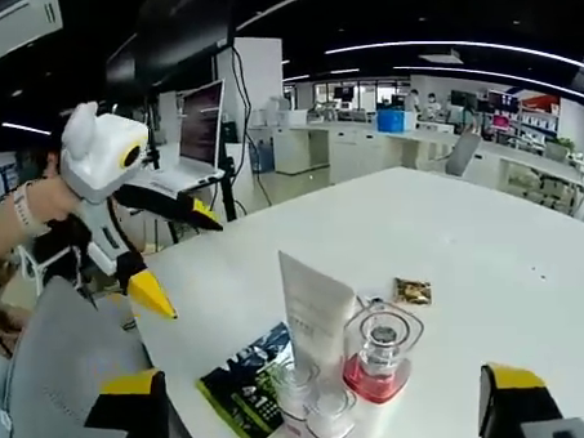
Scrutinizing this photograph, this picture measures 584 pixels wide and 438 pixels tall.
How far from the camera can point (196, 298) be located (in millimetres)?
428

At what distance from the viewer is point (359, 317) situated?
0.461ft

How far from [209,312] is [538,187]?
4062mm

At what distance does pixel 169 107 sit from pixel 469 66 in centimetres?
592.3

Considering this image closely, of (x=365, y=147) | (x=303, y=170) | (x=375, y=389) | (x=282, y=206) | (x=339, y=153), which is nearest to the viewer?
(x=375, y=389)

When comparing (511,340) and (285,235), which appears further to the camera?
(285,235)

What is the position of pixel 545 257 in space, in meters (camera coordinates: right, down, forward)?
(0.571, 0.066, 0.410)

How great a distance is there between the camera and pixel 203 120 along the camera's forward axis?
28.02 inches

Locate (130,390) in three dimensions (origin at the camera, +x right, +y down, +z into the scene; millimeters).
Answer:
(-61, 59, 71)

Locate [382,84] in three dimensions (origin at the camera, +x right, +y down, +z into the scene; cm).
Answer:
(179.1, -289.6, 500.1)

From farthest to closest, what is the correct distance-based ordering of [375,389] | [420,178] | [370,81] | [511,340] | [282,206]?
[370,81], [420,178], [282,206], [511,340], [375,389]

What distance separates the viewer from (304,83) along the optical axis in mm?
5265

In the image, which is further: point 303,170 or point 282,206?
point 303,170

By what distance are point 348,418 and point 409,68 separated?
6.14 m

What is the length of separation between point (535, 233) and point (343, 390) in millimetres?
729

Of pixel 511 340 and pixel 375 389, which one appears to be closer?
pixel 375 389

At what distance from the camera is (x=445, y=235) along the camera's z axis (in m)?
0.55

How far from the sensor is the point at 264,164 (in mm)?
3867

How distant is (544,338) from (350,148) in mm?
2839

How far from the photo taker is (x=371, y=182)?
959 mm

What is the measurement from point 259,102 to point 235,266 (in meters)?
4.00

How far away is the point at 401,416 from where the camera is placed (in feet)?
0.67

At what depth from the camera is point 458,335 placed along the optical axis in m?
0.29
